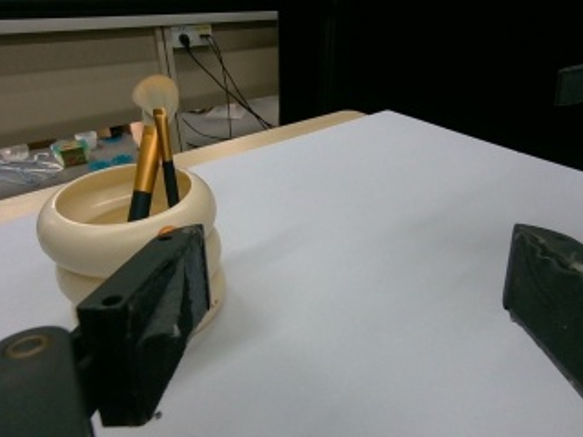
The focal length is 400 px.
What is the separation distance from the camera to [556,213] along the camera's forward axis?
0.408m

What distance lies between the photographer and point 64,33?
4.601ft

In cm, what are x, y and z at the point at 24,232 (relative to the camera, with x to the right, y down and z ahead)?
(-25.2, 1.3, 39.6)

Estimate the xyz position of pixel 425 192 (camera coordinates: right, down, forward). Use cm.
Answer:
(15.9, -3.1, 45.6)

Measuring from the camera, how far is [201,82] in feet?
5.728

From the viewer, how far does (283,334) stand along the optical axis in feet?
0.922

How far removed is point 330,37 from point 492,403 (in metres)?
1.384

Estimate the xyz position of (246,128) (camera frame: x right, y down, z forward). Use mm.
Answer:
(-248, -514, 2286)

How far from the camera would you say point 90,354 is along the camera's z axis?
2.64 inches

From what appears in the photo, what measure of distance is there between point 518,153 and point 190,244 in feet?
1.925

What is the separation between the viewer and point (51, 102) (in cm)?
148.4

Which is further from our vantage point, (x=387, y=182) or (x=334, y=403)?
(x=387, y=182)

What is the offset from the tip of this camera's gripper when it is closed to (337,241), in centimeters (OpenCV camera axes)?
(2.5, 1.4, 26.3)

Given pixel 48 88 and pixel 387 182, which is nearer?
pixel 387 182

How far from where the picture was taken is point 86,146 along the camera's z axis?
85.53 inches

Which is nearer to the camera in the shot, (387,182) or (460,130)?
(387,182)

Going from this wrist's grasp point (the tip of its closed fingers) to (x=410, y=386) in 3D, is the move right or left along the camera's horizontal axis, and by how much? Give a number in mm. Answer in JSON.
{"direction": "right", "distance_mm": 55}

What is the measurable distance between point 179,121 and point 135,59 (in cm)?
30.6

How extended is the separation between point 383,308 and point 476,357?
0.239 ft

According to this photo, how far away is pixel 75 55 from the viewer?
1451mm

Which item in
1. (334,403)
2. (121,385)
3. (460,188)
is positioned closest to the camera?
(121,385)

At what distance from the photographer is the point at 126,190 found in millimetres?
294

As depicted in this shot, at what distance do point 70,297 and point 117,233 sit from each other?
0.197ft

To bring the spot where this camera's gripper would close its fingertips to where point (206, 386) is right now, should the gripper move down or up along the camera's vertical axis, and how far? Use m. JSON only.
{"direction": "down", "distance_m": 0.096}

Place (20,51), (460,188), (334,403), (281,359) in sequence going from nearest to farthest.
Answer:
(334,403) < (281,359) < (460,188) < (20,51)

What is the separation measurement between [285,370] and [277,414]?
0.030 metres

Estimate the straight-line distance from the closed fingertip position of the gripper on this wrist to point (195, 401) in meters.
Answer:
0.179
